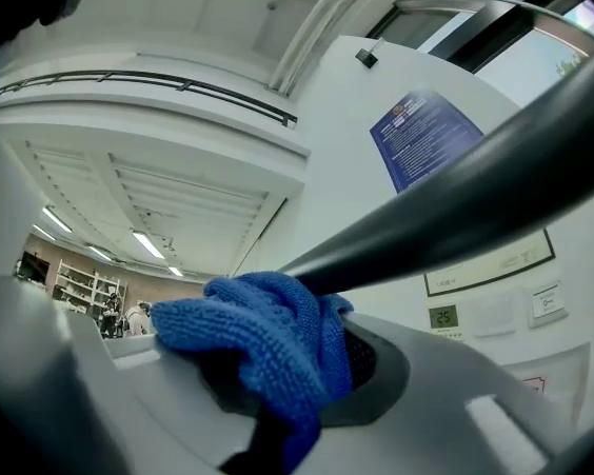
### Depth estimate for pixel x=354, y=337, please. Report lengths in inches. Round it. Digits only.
3

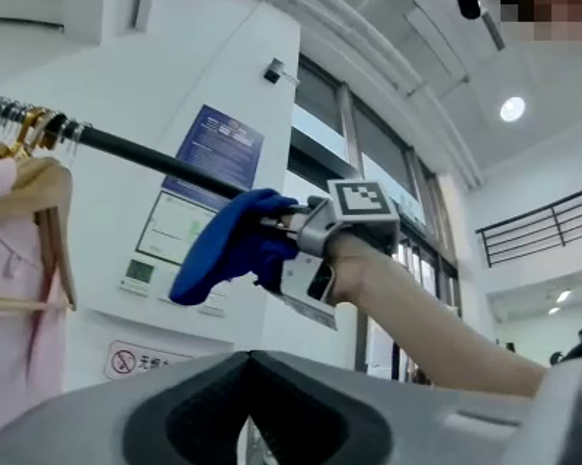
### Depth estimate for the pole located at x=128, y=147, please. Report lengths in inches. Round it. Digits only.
9

